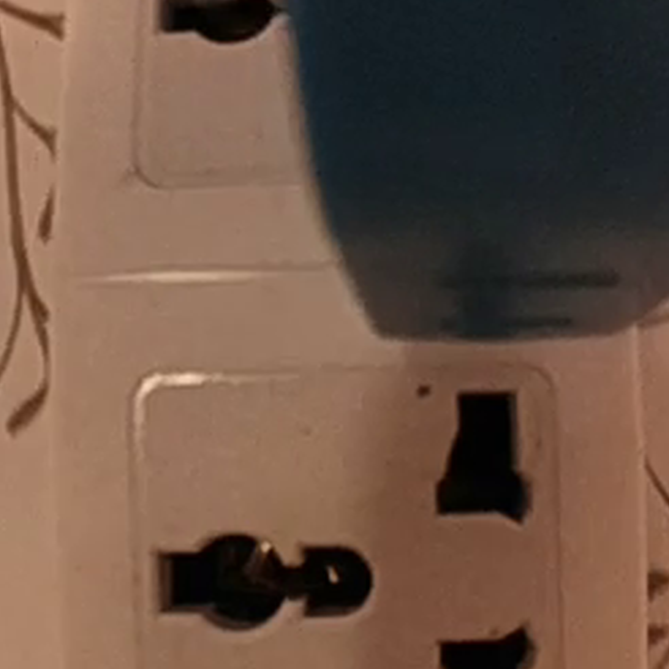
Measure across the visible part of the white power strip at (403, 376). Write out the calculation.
Real size ≈ 4.8 cm
Edge pixels: (55, 376), (637, 376)
Size in pixels = 637 - 55 = 582 px
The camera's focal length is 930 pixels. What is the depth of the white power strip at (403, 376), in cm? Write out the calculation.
Depth = focal length * real size / size in pixels = 930 * 4.8 / 582 = 7.7 cm
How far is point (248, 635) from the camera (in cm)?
7.1
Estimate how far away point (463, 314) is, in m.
0.075
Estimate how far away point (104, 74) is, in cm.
7.8
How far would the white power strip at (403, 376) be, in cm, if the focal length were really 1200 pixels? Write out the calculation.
Depth = focal length * real size / size in pixels = 1200 * 4.8 / 582 = 9.9 cm
